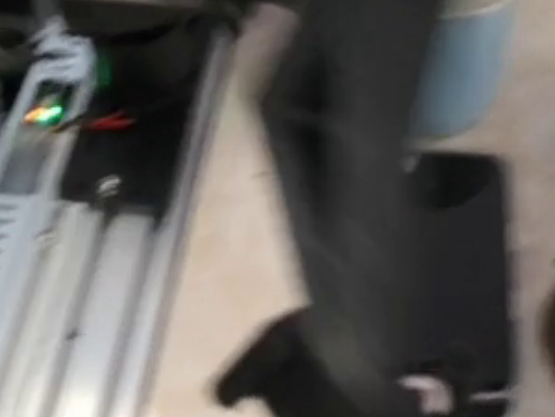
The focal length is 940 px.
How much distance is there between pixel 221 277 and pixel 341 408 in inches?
12.11

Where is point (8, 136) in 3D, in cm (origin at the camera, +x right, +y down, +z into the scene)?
(-17.2, -4.5, 58.6)

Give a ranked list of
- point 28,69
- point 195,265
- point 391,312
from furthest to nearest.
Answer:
point 28,69, point 195,265, point 391,312

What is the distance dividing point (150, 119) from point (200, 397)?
0.615 feet

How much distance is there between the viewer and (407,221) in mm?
145

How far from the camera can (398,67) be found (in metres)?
0.144

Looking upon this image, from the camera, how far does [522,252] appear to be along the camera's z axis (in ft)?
1.717

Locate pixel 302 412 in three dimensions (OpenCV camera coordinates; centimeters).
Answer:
(0.6, 4.9, 22.5)

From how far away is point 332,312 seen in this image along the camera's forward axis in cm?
15.8

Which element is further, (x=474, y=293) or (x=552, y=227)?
(x=552, y=227)

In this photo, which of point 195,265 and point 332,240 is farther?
point 195,265

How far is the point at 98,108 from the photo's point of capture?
58.4 centimetres

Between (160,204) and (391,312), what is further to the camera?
(160,204)

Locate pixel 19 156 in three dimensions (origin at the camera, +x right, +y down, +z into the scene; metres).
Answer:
(-0.161, -0.032, 0.574)

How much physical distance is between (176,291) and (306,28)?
0.358m

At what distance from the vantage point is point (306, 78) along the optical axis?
0.172 m

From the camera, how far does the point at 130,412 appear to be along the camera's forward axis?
473 millimetres

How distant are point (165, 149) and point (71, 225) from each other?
7.4 centimetres

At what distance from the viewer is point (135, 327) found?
0.502 meters

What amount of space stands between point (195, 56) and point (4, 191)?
149mm

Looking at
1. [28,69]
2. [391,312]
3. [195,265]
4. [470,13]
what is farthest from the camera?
[28,69]

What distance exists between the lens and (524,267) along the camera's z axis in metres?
0.517

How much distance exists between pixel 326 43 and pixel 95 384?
357 mm
